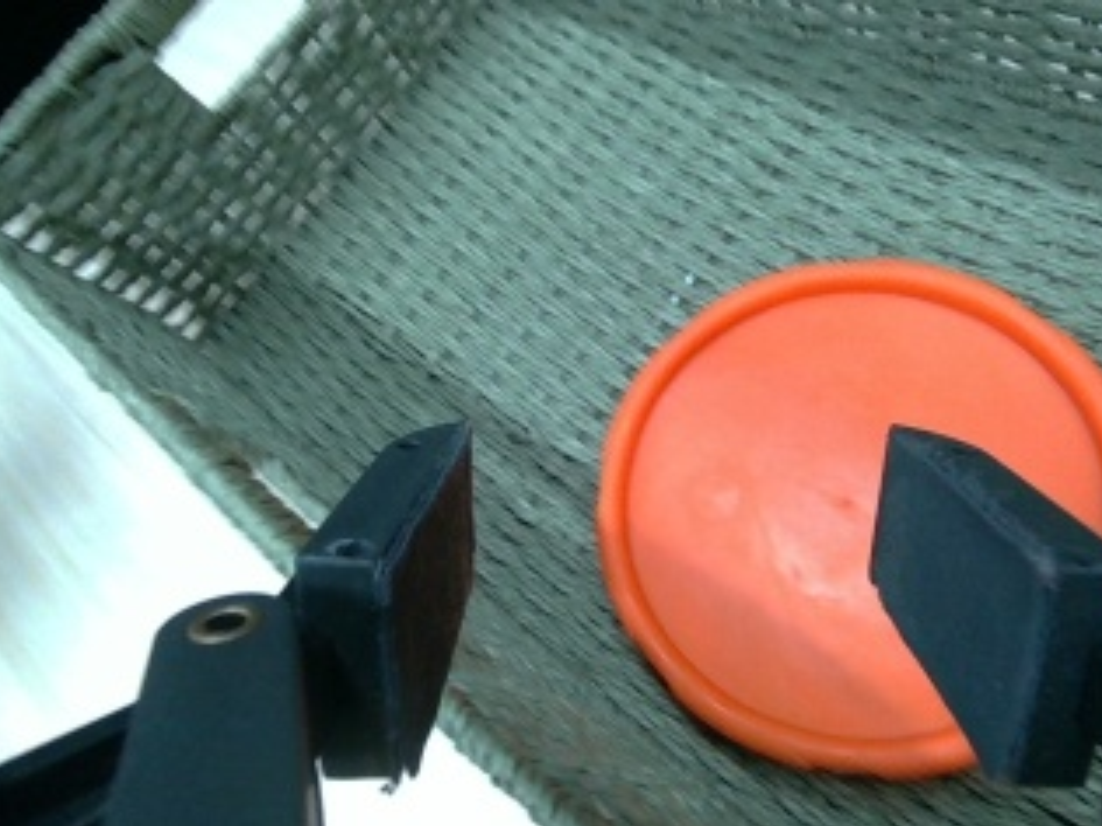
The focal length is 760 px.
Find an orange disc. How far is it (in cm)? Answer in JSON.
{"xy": [844, 348], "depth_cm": 23.3}
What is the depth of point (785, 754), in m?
0.196
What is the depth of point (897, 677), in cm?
19.8
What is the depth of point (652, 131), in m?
0.310
